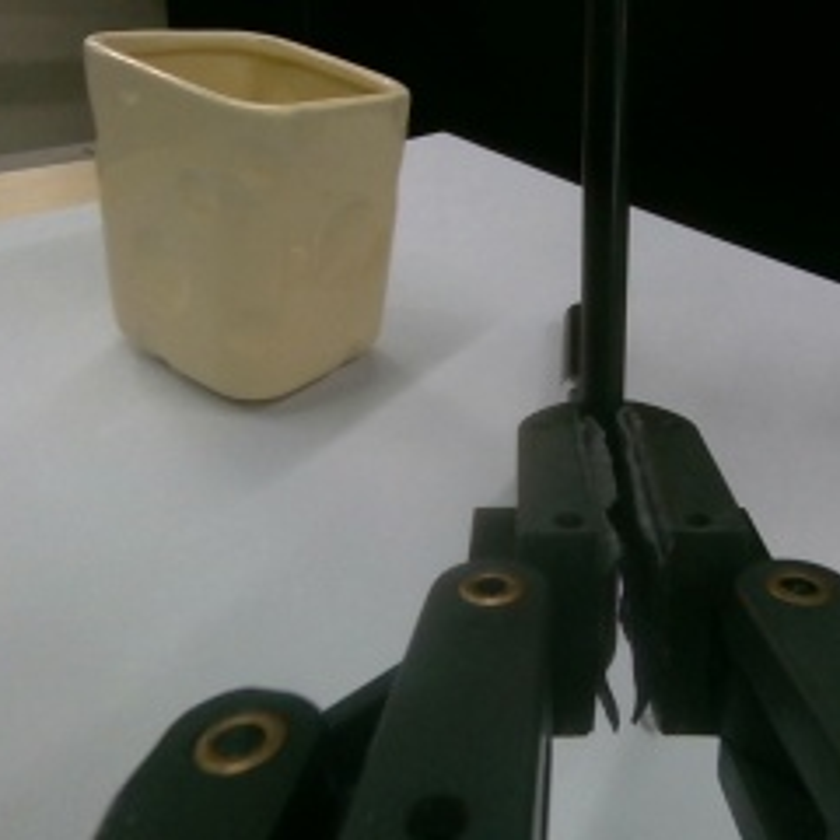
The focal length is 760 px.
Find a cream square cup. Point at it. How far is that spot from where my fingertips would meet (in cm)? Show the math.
Where the fingertips would meet: pixel (594, 471), depth: about 11.4 cm
Cream square cup: pixel (253, 127), depth: about 21.6 cm
Forward = object depth - fingertip depth = 21.6 - 11.4 = 10.2 cm
Right of the fingertips: about -8.9 cm
Down from the fingertips: about -9.2 cm
Straight-line distance = sqrt(forward^2 + right^2 + down^2) = sqrt(10.2^2 + (-8.9)^2 + (-9.2)^2) = 16.4 cm
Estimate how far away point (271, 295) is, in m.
0.249
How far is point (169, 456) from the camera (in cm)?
24.7
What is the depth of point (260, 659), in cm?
19.5
